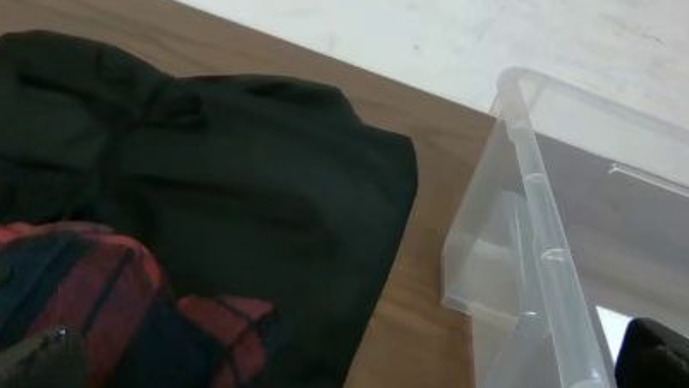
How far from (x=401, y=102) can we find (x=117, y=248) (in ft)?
1.371

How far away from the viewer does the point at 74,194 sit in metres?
0.275

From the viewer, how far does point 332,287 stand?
28.2cm

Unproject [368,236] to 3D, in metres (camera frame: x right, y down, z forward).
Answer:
(0.013, 0.023, 0.315)

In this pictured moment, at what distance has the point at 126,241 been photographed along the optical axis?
0.201 metres

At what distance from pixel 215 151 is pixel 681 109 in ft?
1.647

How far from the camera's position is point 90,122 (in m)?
0.306

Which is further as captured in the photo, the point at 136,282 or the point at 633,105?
the point at 633,105

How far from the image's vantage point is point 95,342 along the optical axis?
16.8cm

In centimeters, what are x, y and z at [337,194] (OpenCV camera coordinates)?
(-0.4, 0.0, 32.4)

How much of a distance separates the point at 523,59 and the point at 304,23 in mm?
233

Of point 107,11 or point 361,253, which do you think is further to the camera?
point 107,11

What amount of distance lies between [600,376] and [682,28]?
506 millimetres

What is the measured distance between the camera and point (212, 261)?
0.864ft

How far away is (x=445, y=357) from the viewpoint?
327 mm

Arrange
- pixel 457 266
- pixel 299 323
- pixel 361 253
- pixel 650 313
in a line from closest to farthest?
pixel 299 323, pixel 361 253, pixel 457 266, pixel 650 313

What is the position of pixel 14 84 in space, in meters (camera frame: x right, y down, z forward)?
(-0.186, -0.062, 0.308)

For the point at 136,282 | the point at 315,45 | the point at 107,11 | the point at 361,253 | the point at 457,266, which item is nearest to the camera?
the point at 136,282

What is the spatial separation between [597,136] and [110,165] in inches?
11.88

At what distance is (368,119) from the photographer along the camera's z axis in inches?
20.52

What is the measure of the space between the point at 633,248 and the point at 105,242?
37.2 centimetres

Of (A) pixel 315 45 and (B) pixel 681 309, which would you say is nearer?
(B) pixel 681 309

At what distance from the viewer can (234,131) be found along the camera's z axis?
335 millimetres
